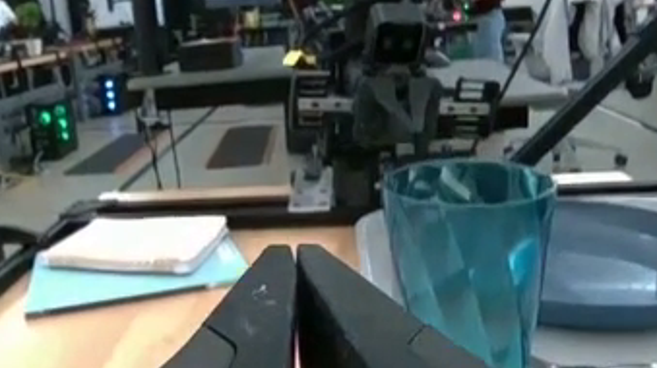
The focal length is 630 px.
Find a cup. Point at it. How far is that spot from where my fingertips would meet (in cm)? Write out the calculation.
Where the fingertips would meet: pixel (300, 283), depth ≈ 11.0 cm
Cup: pixel (471, 266), depth ≈ 31.9 cm
Ahead = object depth − fingertip depth = 31.9 − 11.0 = 20.9 cm
Right of the fingertips ≈ 10.7 cm
Down from the fingertips ≈ 2.8 cm
Straight-line distance = √(ahead² + right² + down²) = √(20.9² + 10.7² + 2.8²) = 23.6 cm
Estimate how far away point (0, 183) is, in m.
4.56
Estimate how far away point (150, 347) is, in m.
0.52
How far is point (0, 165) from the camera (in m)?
4.82
